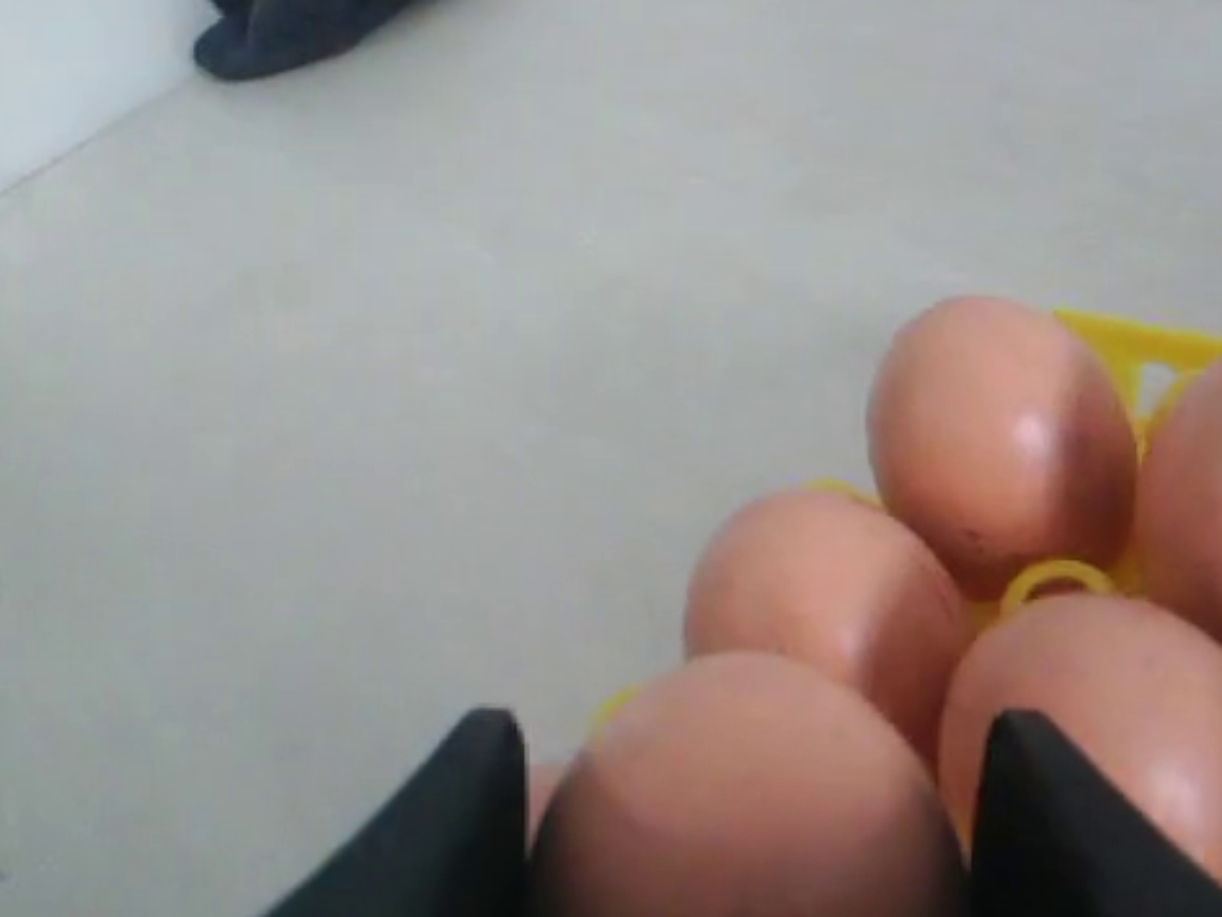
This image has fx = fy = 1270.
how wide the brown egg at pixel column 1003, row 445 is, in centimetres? about 4.0 cm
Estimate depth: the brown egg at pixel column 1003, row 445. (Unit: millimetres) about 189 mm
